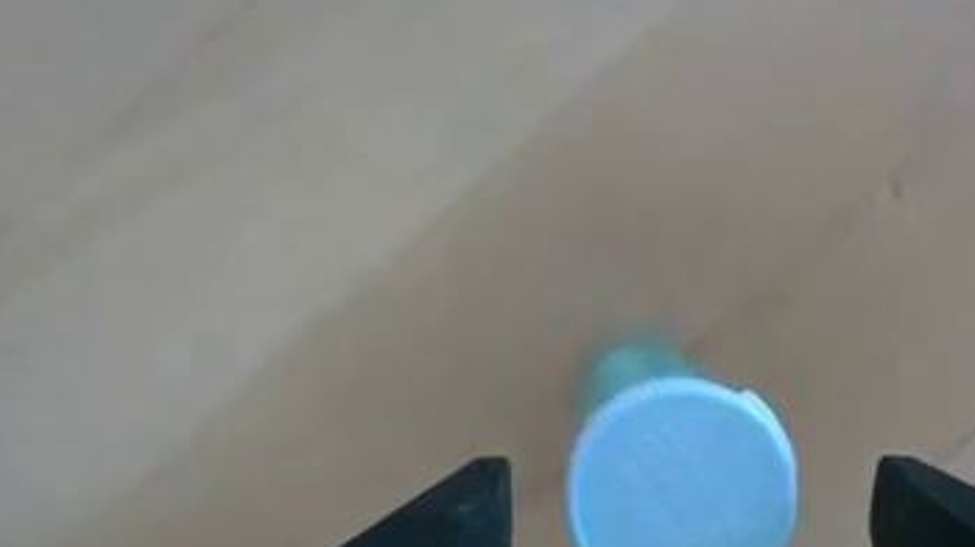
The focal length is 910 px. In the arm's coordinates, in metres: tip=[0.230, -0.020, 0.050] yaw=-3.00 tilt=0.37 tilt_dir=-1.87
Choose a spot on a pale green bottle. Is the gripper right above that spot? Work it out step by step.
Pale green bottle: pixel (680, 492)
Where the gripper would land: (682, 510)
Gap right in the picture ~ -0.002 m
Gap up in the picture ~ 0.003 m
Picture right, in the arm's axes = (cos(yaw), sin(yaw)) = (cos(-3.00), sin(-3.00)) = (-0.990, -0.141)
Picture up, in the arm's axes = (-sin(yaw), cos(yaw)) = (0.141, -0.990)
Move = gap right * picture right + gap up * picture up = -0.002 * (-0.990, -0.141) + 0.003 * (0.141, -0.990) = (0.002, -0.003) m
Goal = tip + move = (0.230, -0.020) + (0.002, -0.003) = (0.232, -0.023) m
Length of the move = sqrt(0.002**2 + (-0.003)**2) = 0.004 m
Lined up (within 0.02 m)? 0.004 < 0.02, so yes
